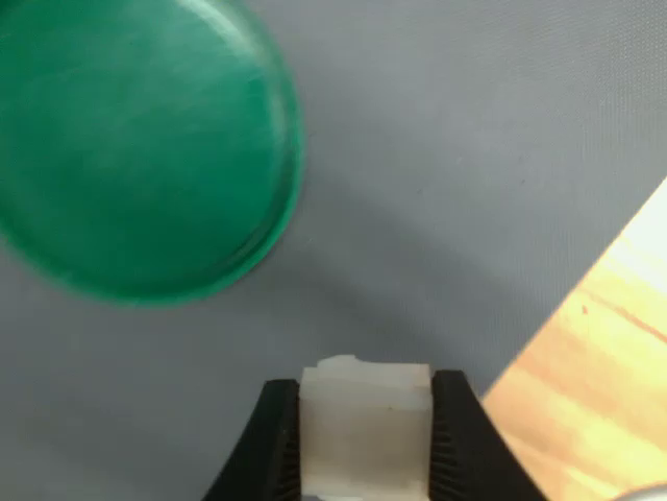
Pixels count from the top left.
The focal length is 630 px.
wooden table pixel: x=604, y=346
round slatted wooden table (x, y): no round slatted wooden table visible
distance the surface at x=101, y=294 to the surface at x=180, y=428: 5 cm
